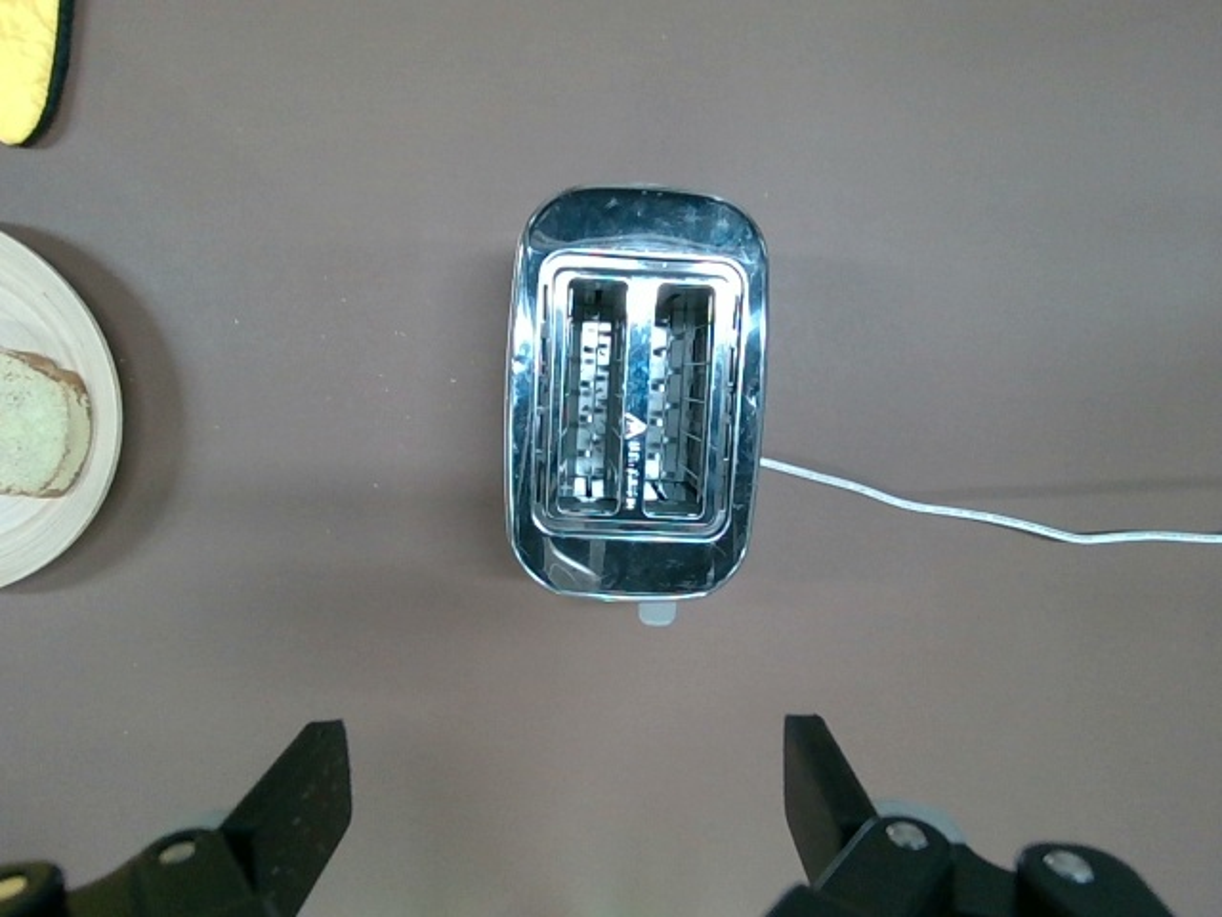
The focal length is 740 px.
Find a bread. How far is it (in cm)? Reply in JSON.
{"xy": [44, 396], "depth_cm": 57.6}
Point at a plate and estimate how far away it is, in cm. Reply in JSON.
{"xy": [44, 316], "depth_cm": 56.7}
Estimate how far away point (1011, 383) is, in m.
0.630
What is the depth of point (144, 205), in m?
0.587
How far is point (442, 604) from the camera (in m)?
0.633
